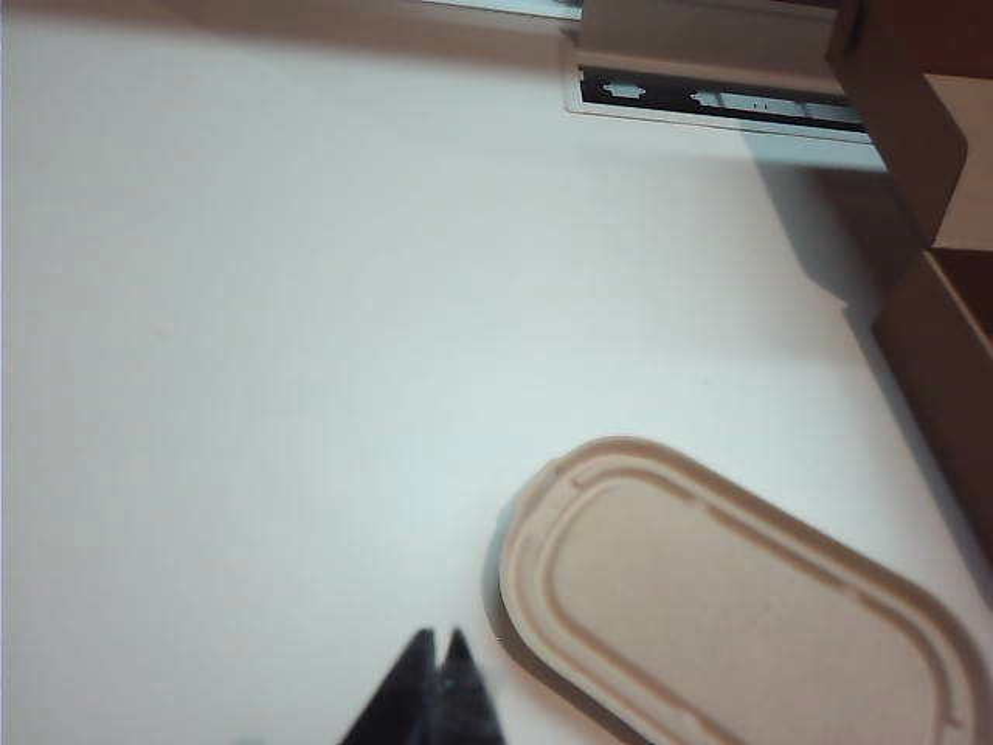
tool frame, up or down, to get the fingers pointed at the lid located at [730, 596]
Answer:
Go down.
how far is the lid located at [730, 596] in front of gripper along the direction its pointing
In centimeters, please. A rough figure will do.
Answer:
The lid located at [730, 596] is 15 cm ahead.
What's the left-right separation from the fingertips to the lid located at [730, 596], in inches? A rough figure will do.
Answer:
Maybe 4 in right.
